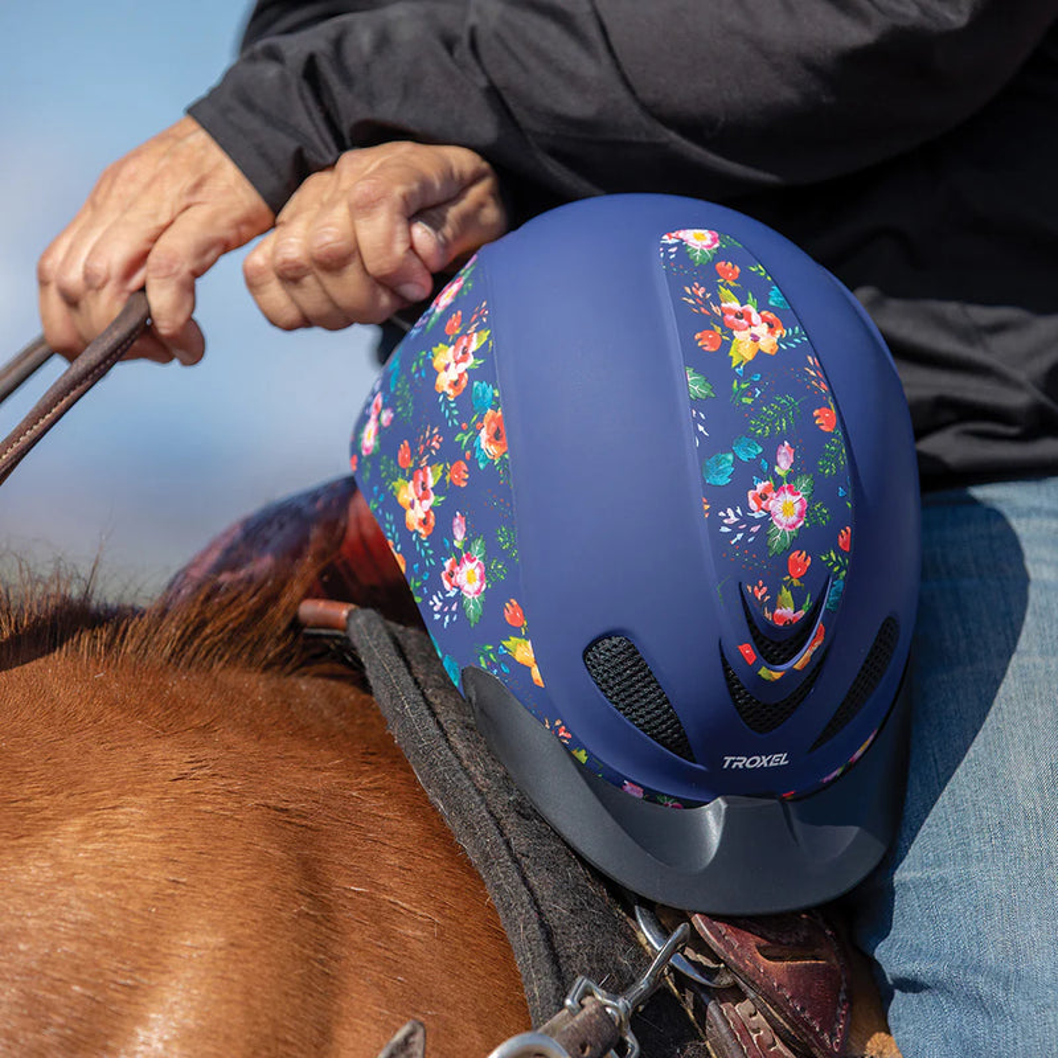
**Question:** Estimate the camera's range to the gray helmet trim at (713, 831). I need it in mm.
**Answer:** 618 millimetres.

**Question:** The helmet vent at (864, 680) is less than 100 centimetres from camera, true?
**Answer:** Yes.

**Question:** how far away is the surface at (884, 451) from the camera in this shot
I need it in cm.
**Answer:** 62.4 centimetres.

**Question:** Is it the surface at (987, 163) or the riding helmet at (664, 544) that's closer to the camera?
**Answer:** The riding helmet at (664, 544).

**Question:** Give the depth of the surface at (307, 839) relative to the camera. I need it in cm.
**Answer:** 58.6 centimetres.

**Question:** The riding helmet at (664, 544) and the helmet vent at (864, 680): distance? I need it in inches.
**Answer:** 4.0 inches.

